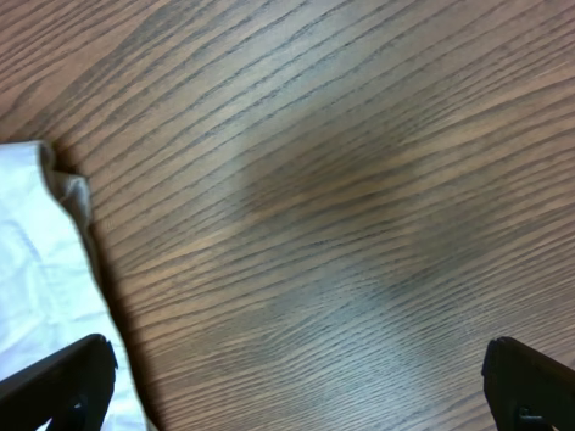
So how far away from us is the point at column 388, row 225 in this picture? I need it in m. 0.225 m.
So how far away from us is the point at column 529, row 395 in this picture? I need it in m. 0.077 m.
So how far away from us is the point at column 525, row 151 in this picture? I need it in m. 0.208 m.
